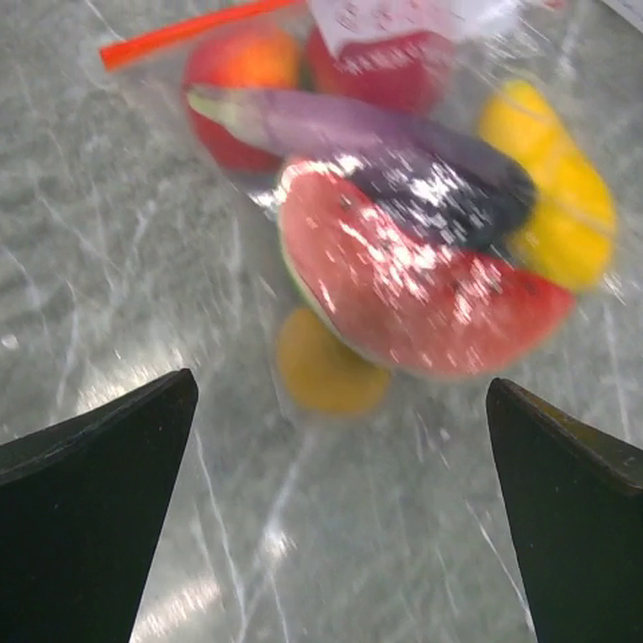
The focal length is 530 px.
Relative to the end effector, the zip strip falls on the left.
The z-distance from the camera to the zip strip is 28.9 cm.
